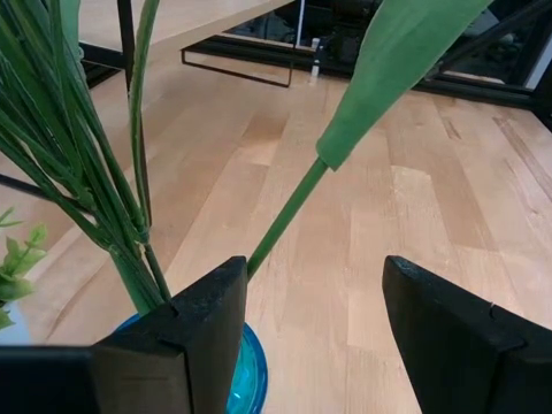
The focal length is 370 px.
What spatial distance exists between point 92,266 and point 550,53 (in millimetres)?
794

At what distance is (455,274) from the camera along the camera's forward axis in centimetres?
32.6

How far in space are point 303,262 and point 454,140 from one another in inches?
14.24

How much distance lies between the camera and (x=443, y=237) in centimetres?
36.5

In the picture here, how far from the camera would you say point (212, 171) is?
40.8 cm

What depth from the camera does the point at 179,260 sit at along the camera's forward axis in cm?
30.1

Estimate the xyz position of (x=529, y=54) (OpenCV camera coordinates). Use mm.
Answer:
(535, -322, 788)

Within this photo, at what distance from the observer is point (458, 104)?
0.68 metres

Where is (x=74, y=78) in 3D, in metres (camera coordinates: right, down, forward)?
(-0.047, -0.030, 0.087)

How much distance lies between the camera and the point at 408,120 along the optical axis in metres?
0.59

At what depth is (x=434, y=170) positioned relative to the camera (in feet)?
1.54

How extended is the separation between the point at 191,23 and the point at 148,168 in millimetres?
155

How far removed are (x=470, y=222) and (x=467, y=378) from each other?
0.37 metres

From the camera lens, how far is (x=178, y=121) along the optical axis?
19.43 inches

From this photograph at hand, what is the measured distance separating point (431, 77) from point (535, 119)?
0.20m

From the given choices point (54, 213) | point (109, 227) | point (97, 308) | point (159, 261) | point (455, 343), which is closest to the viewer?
point (455, 343)

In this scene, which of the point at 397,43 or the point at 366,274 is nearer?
the point at 397,43

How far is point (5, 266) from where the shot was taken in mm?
164

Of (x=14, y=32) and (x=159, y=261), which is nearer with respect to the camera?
(x=14, y=32)

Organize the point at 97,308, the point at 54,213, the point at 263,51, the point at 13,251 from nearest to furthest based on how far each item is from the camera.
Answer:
the point at 13,251 < the point at 97,308 < the point at 54,213 < the point at 263,51

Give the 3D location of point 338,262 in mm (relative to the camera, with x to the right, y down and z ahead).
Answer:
(54, 48, 321)

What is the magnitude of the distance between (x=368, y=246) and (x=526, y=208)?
21.8cm

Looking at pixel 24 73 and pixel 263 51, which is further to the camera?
pixel 263 51
